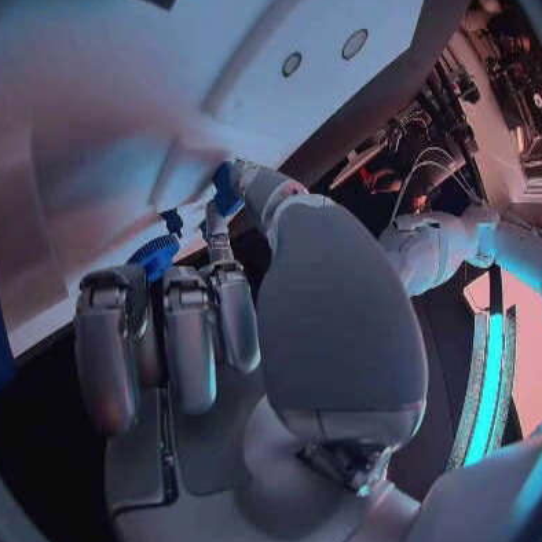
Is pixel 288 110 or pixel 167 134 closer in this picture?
pixel 167 134

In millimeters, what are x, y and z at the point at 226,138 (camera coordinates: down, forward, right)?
(-65, 99, -27)

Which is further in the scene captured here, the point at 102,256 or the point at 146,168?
the point at 102,256

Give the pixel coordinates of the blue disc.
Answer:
(156,253)

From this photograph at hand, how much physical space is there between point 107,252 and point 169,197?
0.215 ft

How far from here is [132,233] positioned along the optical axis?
0.384 feet

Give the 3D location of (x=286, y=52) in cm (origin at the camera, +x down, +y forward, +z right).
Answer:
(-8.0, 6.1, 0.9)

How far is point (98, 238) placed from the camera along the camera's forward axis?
3.42 inches

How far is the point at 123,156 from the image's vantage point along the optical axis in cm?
5.9

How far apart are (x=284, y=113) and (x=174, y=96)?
3.27 inches

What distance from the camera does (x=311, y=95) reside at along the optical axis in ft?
0.359

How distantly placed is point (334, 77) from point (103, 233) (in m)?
0.185

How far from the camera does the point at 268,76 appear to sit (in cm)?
7.0

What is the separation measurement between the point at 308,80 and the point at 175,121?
0.084 m

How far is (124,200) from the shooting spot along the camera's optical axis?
0.269 ft

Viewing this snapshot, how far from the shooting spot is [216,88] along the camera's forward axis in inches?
2.55

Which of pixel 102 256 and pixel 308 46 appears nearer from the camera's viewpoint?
pixel 308 46

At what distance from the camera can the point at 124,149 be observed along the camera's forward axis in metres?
0.057
